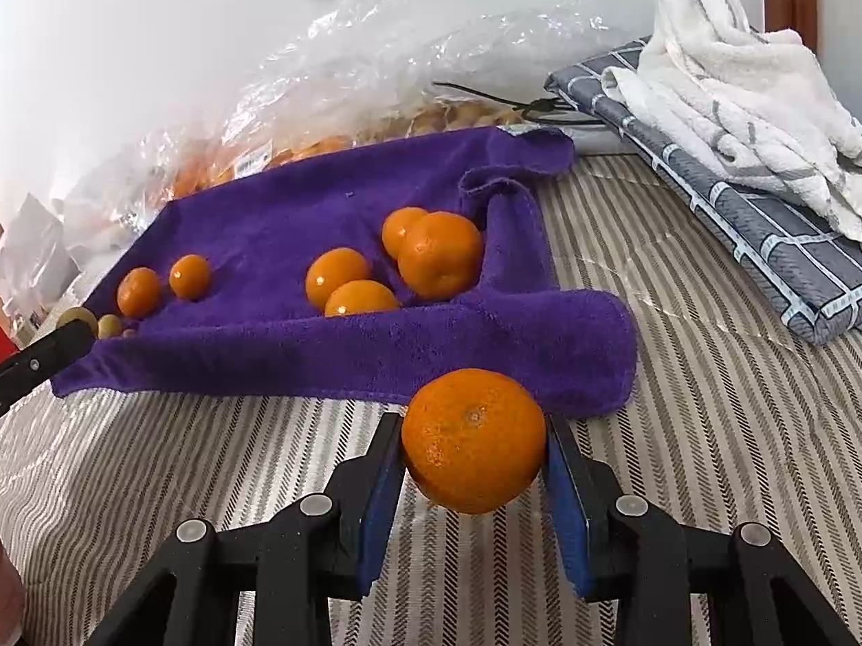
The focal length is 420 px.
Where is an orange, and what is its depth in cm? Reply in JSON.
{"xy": [474, 431], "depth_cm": 10.1}
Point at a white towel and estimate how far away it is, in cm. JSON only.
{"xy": [746, 99], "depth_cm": 18.2}
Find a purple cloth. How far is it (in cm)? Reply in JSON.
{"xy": [253, 337], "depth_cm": 16.6}
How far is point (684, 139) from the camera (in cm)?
21.2
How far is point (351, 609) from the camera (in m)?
0.110
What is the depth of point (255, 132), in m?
0.385
